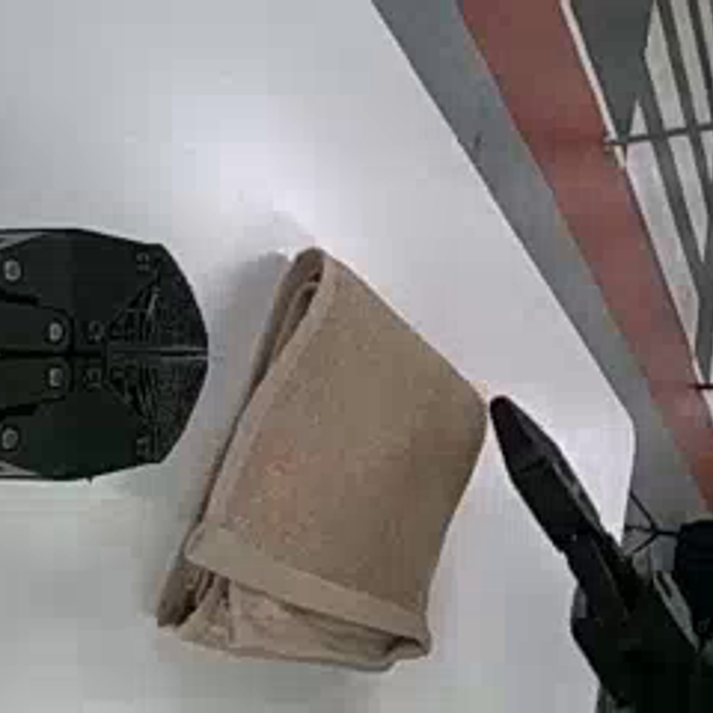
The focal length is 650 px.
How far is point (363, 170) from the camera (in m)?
0.415
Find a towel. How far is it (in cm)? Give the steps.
Pixel: (349, 447)
Opposite edges: (281, 657), (408, 324)
Span in pixels = √((408 − 281)² + (657 − 324)²) = 356 px
Real span ≈ 19.1 cm
Distance = focal length × real span / span in pixels = 650 × 19.1 / 356 = 34.9 cm
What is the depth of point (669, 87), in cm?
435.7
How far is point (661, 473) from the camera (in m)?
4.223
